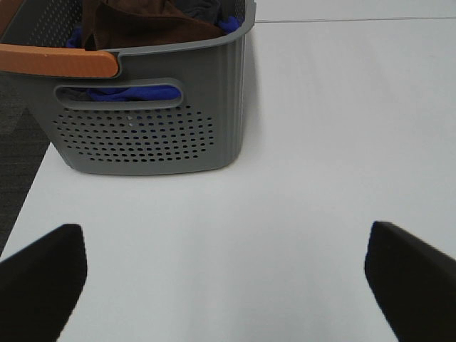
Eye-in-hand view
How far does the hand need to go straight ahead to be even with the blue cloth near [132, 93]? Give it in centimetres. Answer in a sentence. Projected onto the approach axis, the distance from the fingertips to the blue cloth near [132, 93] comes to 29.0 centimetres.
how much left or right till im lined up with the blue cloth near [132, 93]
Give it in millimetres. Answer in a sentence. The lateral offset of the blue cloth near [132, 93] from the gripper fingertips is 101 millimetres to the left.
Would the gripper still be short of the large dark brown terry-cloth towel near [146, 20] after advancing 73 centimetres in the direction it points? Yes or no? no
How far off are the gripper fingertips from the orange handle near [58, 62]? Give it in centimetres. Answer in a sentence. The distance separating the orange handle near [58, 62] from the fingertips is 25.8 centimetres.
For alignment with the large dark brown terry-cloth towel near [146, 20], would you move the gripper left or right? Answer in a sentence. Aligning the TCP with the large dark brown terry-cloth towel near [146, 20] requires a shift to the left.
